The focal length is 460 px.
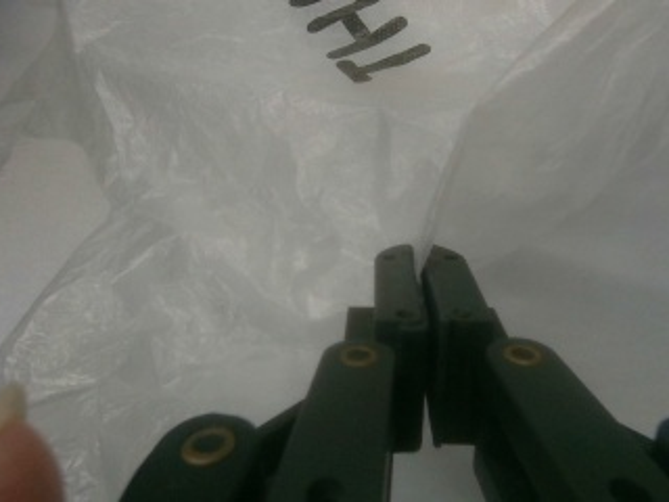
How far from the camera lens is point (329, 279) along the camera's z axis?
14.6 centimetres

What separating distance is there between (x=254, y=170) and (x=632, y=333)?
0.448ft

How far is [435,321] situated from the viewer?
0.079 metres

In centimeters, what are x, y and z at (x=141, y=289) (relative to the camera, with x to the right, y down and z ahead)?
(-6.9, 1.4, 17.0)

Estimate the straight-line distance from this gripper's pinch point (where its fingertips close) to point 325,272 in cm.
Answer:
4.3

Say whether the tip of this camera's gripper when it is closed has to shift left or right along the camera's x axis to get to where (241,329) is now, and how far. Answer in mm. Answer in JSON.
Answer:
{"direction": "left", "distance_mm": 49}

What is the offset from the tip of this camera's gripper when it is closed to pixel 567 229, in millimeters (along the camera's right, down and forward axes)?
(47, -15, 12)

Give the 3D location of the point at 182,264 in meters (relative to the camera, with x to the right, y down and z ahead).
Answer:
(-0.054, 0.005, 0.169)

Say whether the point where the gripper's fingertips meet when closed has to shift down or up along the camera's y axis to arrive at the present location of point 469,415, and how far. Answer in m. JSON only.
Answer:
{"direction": "down", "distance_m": 0.019}

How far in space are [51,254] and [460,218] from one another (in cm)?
17.0

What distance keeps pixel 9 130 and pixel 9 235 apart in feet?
0.202

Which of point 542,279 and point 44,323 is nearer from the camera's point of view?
point 542,279

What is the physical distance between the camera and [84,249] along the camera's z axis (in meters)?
0.190

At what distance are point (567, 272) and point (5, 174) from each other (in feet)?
0.818

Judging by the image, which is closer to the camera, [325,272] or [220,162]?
[325,272]

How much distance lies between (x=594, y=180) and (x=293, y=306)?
0.099 meters

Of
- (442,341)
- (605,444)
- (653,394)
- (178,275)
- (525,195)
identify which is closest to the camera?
(605,444)

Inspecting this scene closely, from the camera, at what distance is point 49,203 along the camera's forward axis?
0.693ft

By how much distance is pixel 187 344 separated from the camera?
0.500 feet

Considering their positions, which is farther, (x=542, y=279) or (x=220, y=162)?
(x=220, y=162)

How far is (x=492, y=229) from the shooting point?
131mm

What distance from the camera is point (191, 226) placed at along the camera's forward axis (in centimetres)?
17.5

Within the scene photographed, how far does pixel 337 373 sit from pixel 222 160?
134mm

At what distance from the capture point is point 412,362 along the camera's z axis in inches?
3.03

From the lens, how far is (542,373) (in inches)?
2.47

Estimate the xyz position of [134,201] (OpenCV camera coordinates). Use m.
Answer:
(-0.079, -0.020, 0.189)

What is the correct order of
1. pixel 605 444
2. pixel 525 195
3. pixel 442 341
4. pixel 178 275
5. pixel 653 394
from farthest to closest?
1. pixel 178 275
2. pixel 525 195
3. pixel 653 394
4. pixel 442 341
5. pixel 605 444
